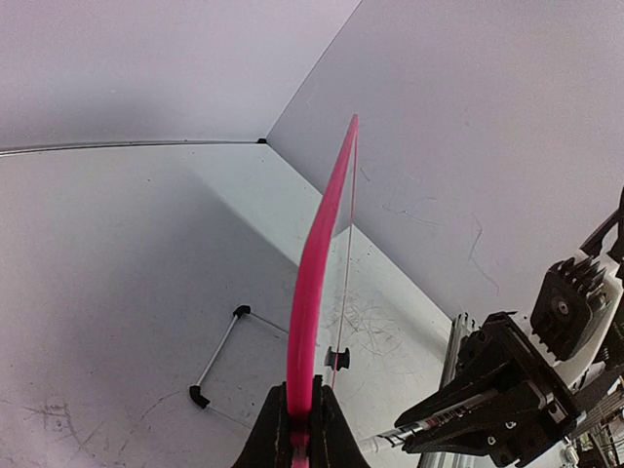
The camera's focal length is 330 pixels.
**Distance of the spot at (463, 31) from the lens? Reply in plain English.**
The spot at (463, 31) is at a depth of 25.7 in.

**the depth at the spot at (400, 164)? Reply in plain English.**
Relative to the camera, the spot at (400, 164) sits at a depth of 31.6 in.

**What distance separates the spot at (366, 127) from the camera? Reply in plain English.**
The spot at (366, 127) has a depth from the camera of 32.6 in.

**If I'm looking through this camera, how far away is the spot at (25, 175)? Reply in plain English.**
The distance from the camera to the spot at (25, 175) is 13.8 in.

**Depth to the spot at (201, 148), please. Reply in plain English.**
In camera coordinates, the spot at (201, 148) has a depth of 27.4 in.

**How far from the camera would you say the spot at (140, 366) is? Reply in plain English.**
As far as I can tell, the spot at (140, 366) is 11.4 in from the camera.

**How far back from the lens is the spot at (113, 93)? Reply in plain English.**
From the viewpoint of this photo, the spot at (113, 93) is 18.7 in away.

